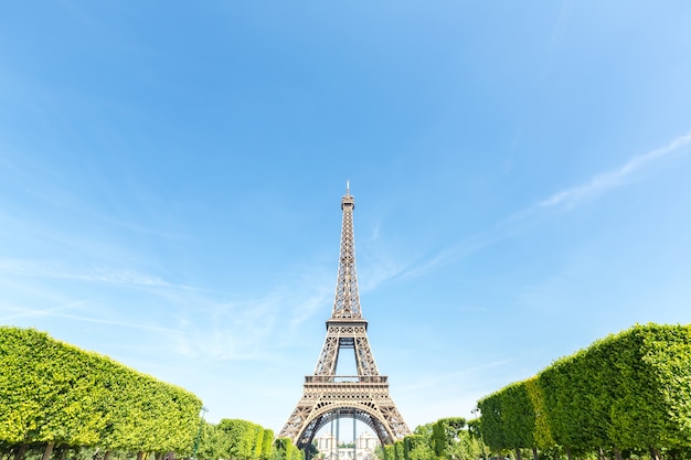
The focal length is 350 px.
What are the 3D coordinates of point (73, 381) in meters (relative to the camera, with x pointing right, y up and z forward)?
(-10.47, -5.82, 13.63)

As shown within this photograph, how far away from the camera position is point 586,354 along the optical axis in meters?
14.4

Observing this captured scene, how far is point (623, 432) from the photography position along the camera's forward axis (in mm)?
12086

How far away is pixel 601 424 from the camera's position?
13.2 metres

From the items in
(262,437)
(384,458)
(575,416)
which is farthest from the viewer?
(384,458)

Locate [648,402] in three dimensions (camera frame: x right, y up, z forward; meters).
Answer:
(9.76, -5.55, 11.41)

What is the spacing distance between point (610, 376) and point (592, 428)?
8.14 ft

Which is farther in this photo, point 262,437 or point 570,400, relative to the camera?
point 262,437

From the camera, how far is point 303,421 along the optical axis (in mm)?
35844

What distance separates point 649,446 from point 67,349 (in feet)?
68.4

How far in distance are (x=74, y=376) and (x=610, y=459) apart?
93.0ft

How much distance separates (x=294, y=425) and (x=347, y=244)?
79.5ft

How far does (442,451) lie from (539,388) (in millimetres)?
17444

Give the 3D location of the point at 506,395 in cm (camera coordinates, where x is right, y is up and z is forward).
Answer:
(955, -984, 2106)

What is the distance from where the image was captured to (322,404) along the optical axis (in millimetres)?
37594

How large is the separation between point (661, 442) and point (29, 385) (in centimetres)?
2076

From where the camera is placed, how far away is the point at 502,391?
70.6 feet

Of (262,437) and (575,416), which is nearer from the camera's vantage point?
(575,416)

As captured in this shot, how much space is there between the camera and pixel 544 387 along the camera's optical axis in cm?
1708

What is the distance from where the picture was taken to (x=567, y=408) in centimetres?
1529

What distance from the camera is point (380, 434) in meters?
43.2

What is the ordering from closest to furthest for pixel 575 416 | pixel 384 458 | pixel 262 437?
pixel 575 416
pixel 262 437
pixel 384 458

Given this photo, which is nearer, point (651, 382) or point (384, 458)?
point (651, 382)
